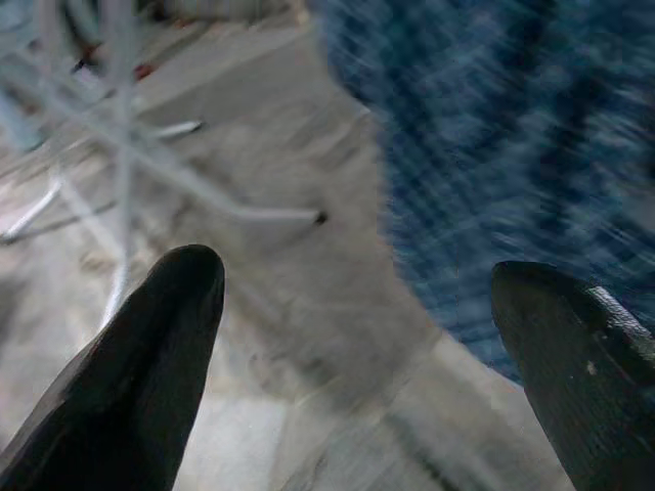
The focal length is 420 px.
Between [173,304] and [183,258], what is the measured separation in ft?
0.060

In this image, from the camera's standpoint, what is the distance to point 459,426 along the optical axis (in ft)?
2.336

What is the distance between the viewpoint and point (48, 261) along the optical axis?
3.157 ft

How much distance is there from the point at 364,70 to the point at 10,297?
3.347 feet

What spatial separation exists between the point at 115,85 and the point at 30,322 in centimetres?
57.4

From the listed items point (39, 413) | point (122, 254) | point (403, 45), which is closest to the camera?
point (39, 413)

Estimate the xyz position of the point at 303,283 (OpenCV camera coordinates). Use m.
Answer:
(-0.064, 0.084, 0.892)

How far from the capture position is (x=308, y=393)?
0.759m

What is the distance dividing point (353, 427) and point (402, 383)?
0.120m

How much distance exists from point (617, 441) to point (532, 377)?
2.3cm

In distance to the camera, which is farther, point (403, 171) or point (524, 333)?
point (403, 171)

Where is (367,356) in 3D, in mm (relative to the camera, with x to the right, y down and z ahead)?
(67, 215, 799)

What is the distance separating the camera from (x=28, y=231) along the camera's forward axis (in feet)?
3.356

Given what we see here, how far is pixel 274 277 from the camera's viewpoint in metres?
0.904

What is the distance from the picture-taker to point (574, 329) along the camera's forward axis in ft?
0.227

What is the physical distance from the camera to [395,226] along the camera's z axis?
0.261m

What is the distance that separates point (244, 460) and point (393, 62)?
0.687m

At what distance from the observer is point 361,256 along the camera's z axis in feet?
3.041

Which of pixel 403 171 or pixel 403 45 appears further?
pixel 403 171

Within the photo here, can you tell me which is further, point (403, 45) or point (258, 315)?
point (258, 315)

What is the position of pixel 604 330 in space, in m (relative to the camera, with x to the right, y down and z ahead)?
(0.043, 0.014, 0.065)

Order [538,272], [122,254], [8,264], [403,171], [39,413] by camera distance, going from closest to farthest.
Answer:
[39,413] < [538,272] < [403,171] < [122,254] < [8,264]

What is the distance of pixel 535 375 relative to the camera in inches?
3.24
